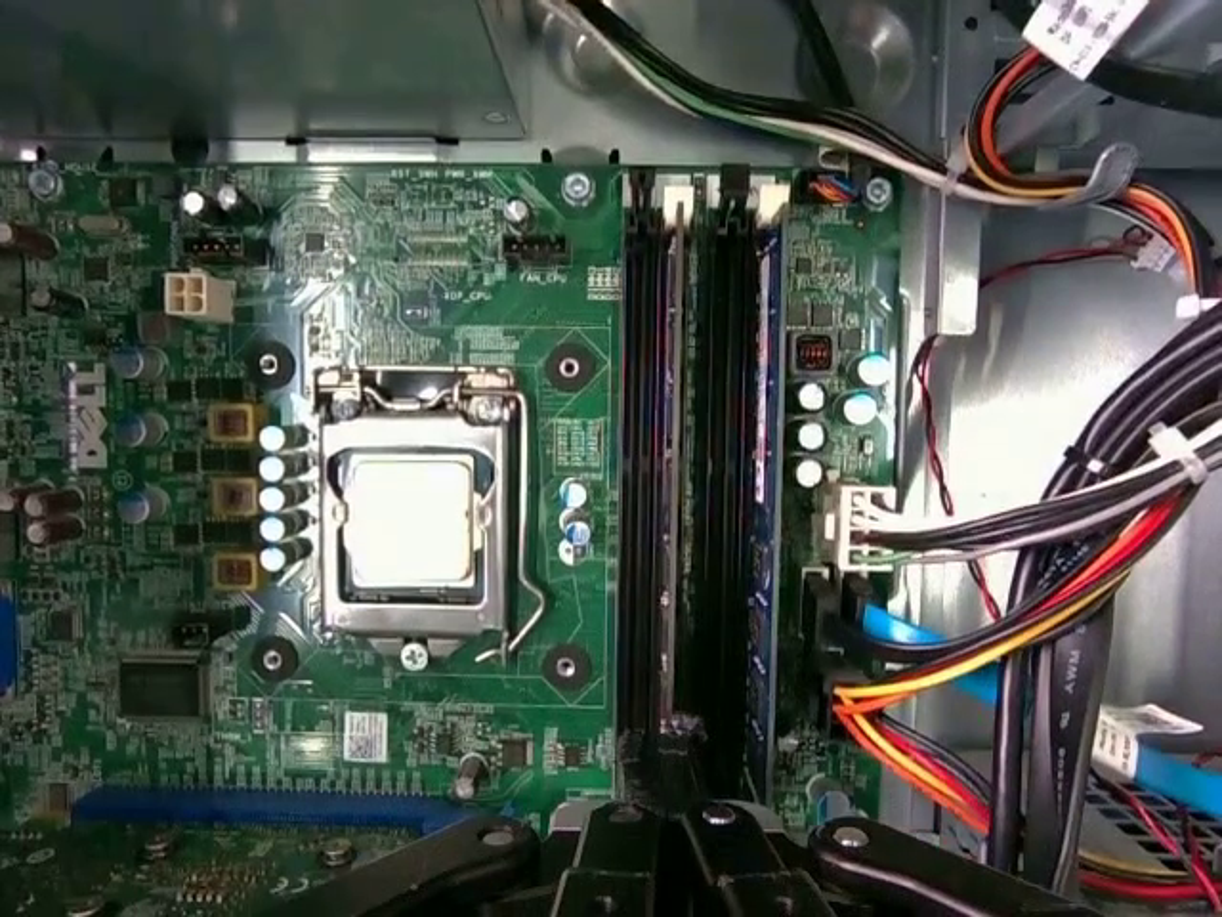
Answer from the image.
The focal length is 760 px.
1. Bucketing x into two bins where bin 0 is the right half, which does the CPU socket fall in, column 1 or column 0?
Column 1.
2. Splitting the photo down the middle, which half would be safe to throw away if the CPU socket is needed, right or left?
Right.
